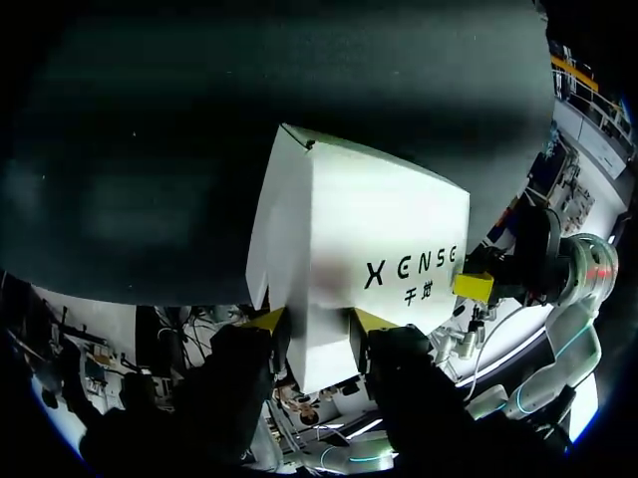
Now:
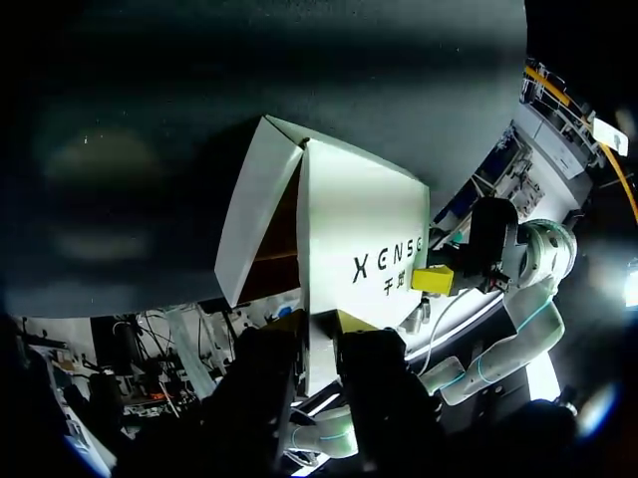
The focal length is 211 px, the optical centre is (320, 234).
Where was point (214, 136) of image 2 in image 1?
[242, 144]
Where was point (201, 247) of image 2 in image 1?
[237, 249]
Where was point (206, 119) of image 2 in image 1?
[233, 128]
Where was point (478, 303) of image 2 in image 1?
[530, 328]
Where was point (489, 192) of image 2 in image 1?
[543, 204]
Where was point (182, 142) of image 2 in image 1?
[213, 149]
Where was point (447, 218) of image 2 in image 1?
[504, 237]
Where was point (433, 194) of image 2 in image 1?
[481, 207]
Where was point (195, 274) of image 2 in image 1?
[229, 276]
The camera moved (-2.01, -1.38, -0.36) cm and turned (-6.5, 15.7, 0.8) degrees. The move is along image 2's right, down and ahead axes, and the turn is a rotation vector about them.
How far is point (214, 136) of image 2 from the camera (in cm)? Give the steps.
In image 1: (242, 144)
Lens distortion: too large to triangulate
Depth ≈ 9.2 cm
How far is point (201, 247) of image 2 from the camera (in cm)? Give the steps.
In image 1: (237, 249)
Lens distortion: too large to triangulate
Depth ≈ 14.8 cm
